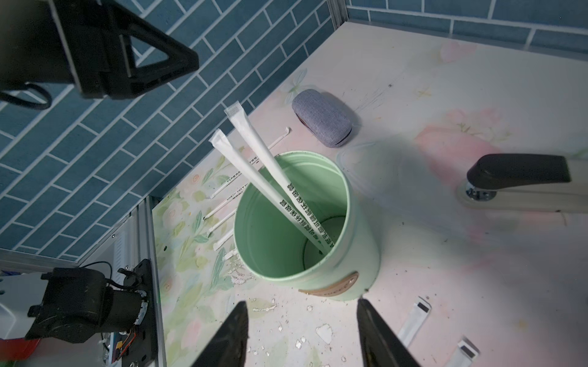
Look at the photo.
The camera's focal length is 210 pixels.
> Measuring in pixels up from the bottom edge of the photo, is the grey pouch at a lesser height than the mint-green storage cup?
No.
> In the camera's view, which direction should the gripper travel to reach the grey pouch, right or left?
Right.
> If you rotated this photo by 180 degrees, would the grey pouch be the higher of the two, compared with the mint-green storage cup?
No.
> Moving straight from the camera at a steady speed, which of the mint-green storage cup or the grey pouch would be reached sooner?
The mint-green storage cup.
